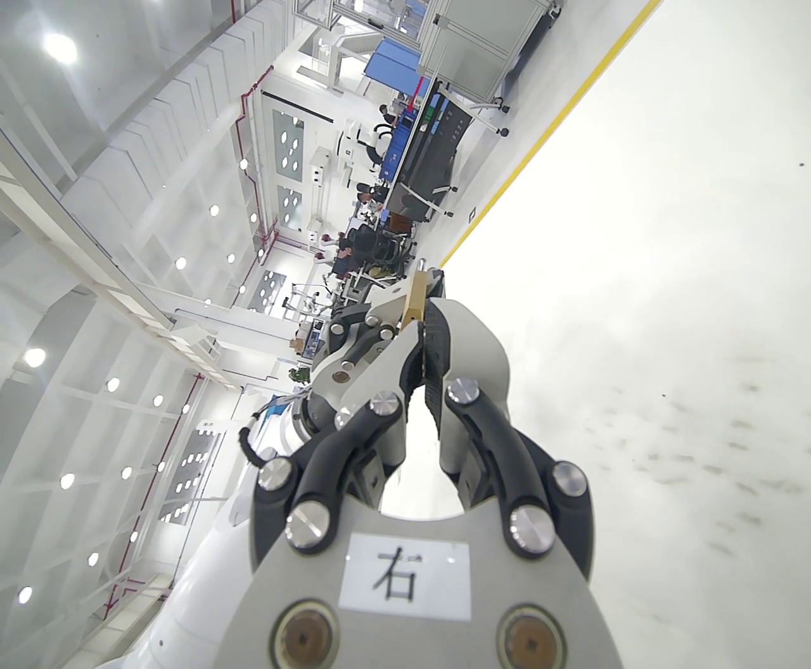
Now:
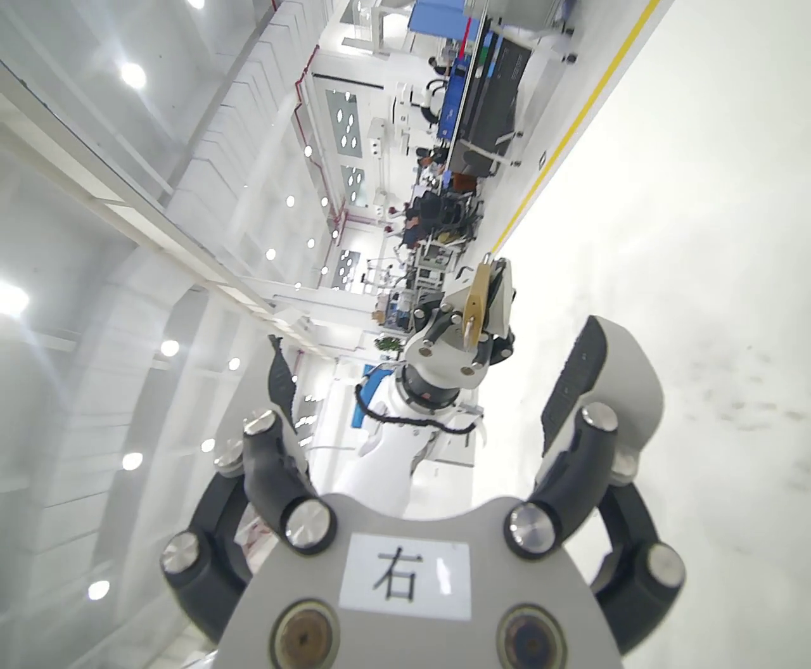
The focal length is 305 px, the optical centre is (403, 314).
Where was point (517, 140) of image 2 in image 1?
[452, 194]
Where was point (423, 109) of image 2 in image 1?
[369, 148]
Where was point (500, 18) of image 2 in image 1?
[448, 83]
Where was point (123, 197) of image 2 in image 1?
[15, 174]
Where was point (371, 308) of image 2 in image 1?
[290, 335]
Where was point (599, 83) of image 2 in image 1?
[522, 158]
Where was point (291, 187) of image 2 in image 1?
[218, 196]
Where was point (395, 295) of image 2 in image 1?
[318, 324]
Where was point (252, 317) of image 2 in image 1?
[145, 331]
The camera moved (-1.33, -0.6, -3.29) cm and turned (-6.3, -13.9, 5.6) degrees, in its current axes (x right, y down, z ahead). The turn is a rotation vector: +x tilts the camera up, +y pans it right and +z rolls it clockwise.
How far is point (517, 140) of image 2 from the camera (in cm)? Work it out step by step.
Same point in image 1: (452, 194)
Lens distortion: small
Corrected for the turn = (452, 194) rotated by (6.3, 13.9, -5.6) degrees = (522, 134)
Parallax in y = 134 − 140 = -6 px, too small to triangulate
Depth ≈ 342.1 cm
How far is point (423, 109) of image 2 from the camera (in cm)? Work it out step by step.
Same point in image 1: (369, 148)
Lens distortion: small
Corrected for the turn = (369, 148) rotated by (6.3, 13.9, -5.6) degrees = (425, 103)
Parallax in y = 103 − 109 = -6 px, too small to triangulate
Depth ≈ 384.1 cm
